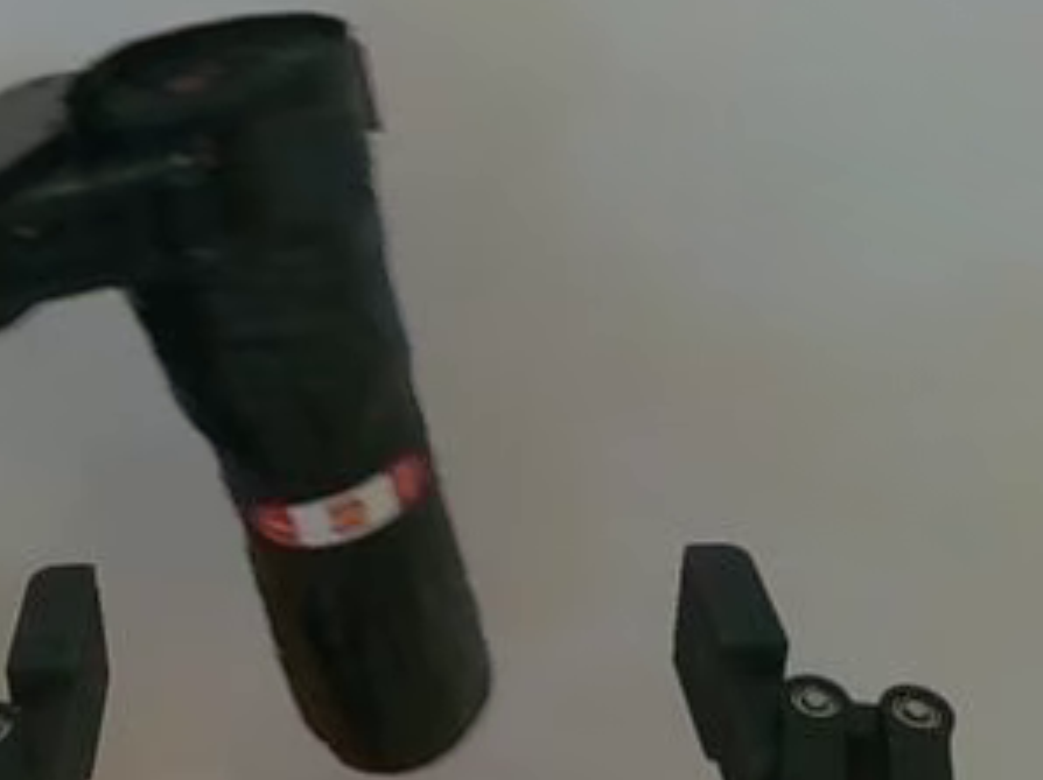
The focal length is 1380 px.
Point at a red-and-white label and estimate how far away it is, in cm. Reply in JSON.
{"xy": [355, 512], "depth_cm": 26.4}
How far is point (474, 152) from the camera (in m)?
0.387
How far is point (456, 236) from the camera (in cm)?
39.6
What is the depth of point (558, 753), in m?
0.431
